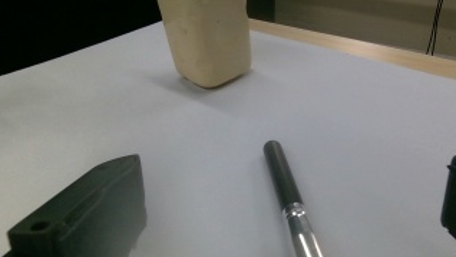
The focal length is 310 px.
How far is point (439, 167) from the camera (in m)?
0.250
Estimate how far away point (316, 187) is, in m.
0.245
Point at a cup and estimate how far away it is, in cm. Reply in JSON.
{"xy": [207, 30], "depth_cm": 33.6}
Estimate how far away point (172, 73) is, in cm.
42.6
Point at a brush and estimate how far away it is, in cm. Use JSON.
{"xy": [294, 210], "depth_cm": 20.9}
